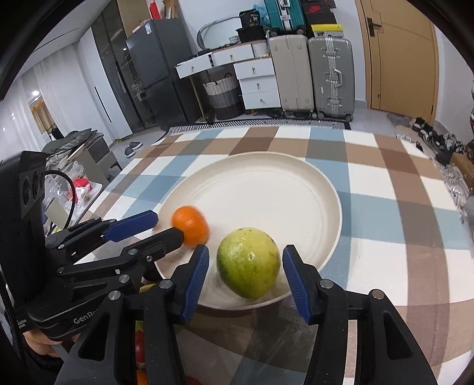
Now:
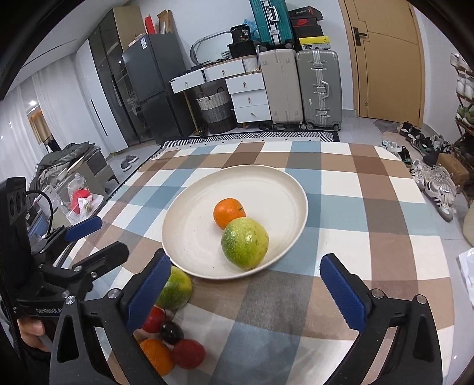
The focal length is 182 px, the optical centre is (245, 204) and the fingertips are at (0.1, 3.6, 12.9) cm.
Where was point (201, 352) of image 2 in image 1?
out of view
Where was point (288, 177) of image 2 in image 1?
[313, 169]
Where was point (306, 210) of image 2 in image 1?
[340, 213]
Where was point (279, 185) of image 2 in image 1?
[301, 178]
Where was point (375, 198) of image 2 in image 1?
[410, 201]
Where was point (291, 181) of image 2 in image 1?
[316, 174]
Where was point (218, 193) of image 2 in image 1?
[224, 186]
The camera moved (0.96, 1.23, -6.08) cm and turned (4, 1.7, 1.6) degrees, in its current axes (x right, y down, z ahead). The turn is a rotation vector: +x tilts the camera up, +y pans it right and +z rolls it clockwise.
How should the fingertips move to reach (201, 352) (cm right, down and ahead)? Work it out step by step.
Match in image 1: out of view, so can't triangulate
Estimated depth: about 13.0 cm
Right of the camera: about -4.3 cm
Down from the camera: about 14.4 cm
From the fingertips = (right, down, depth) - fingertips = (-4.3, 14.4, 13.0) - (0.1, 3.6, 12.9) = (-4.4, 10.8, 0.1) cm
Is that point where the fingertips would close? no
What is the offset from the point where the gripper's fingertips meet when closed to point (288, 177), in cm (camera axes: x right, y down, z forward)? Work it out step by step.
Match in image 1: (313, 169)
Lens distortion: too large to triangulate
Estimated depth: about 28.1 cm
Right of the camera: about 6.9 cm
Down from the camera: about -4.4 cm
From the fingertips = (right, down, depth) - fingertips = (6.9, -4.4, 28.1) - (0.1, 3.6, 12.9) = (6.8, -8.0, 15.2) cm
Is that point where the fingertips would close? no
